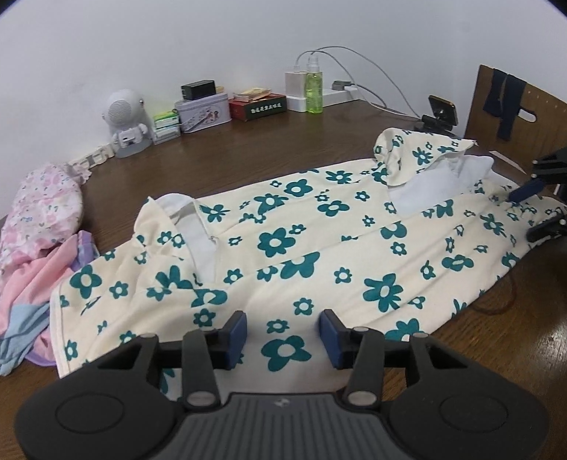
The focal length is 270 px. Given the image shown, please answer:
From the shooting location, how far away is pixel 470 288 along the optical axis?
0.566 ft

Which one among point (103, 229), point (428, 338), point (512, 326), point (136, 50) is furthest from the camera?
point (136, 50)

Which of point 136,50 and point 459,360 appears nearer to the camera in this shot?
point 459,360

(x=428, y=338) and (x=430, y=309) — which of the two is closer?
(x=428, y=338)

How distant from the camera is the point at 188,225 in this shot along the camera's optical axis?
0.240 metres

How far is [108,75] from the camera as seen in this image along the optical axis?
41.2 cm

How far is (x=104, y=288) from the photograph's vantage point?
180 mm

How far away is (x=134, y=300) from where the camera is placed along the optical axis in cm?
15.1

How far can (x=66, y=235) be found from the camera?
0.716ft

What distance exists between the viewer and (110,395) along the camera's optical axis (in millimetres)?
49

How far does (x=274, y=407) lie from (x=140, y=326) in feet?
0.401

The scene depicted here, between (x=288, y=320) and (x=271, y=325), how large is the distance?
0.036 feet

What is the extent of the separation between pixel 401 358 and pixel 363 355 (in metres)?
0.019

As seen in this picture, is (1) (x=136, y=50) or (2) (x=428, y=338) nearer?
(2) (x=428, y=338)

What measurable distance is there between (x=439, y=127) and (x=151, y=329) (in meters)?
0.571

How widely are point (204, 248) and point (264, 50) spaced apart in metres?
0.549

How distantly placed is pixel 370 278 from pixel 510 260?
154 millimetres

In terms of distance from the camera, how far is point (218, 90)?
1.704ft

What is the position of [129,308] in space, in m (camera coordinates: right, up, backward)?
(-0.096, -0.047, -0.146)

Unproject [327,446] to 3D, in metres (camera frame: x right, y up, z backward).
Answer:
(0.008, -0.041, -0.040)

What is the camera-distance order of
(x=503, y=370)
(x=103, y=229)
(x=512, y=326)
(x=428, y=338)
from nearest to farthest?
1. (x=428, y=338)
2. (x=503, y=370)
3. (x=512, y=326)
4. (x=103, y=229)

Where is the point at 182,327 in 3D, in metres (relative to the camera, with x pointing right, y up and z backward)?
(-0.059, -0.056, -0.146)

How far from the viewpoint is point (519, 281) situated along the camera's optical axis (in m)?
0.176
